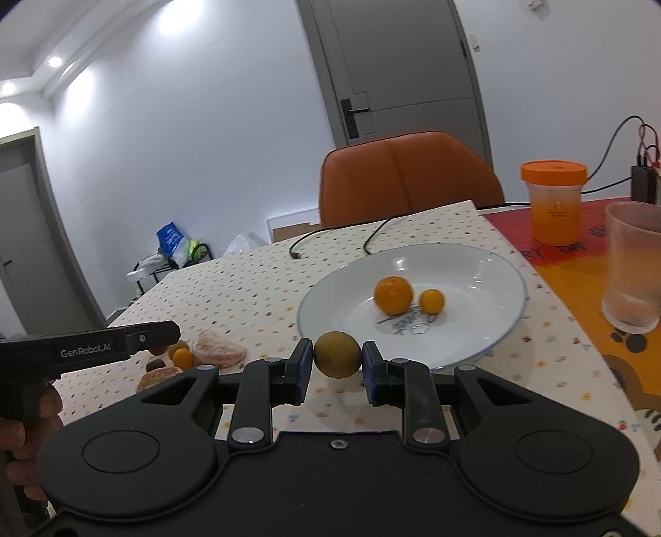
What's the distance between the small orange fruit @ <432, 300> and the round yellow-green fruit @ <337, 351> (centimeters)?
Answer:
17.0 cm
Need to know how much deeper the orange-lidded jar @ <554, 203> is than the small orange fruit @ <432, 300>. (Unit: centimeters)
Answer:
4.8 cm
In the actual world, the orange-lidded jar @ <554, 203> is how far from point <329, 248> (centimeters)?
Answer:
36.6 cm
